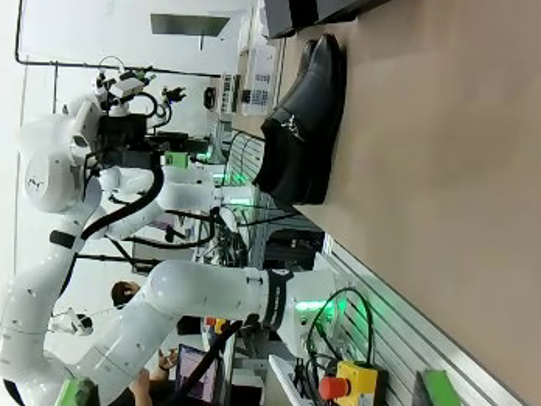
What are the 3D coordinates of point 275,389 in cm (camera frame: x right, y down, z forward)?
(1.7, 45.9, 133.8)

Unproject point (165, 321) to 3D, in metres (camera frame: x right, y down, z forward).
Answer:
(-0.202, 0.228, 1.061)

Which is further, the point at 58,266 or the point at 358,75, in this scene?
the point at 58,266

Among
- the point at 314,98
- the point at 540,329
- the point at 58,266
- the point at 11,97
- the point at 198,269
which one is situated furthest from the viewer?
the point at 11,97

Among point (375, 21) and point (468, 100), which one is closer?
point (468, 100)

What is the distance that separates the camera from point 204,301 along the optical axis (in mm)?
1078

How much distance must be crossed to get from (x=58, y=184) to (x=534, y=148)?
0.774 m

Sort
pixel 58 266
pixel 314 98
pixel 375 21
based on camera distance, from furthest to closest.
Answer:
1. pixel 58 266
2. pixel 314 98
3. pixel 375 21

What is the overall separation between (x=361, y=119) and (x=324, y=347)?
1.749 ft

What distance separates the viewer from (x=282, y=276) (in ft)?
3.824

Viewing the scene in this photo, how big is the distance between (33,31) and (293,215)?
3.163 meters

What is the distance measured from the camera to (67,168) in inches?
36.49

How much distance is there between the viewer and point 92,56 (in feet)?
14.343

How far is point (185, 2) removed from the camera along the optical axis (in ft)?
14.814

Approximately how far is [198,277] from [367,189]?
0.473m

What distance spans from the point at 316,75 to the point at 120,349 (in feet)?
2.054

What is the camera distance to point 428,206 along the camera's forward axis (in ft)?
1.816

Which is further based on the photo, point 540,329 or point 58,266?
point 58,266

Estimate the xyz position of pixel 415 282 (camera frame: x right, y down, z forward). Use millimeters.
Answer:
(149, 80, 561)

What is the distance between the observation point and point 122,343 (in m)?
1.039

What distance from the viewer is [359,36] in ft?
2.626

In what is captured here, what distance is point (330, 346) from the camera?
1.083 meters

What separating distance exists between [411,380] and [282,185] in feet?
1.179
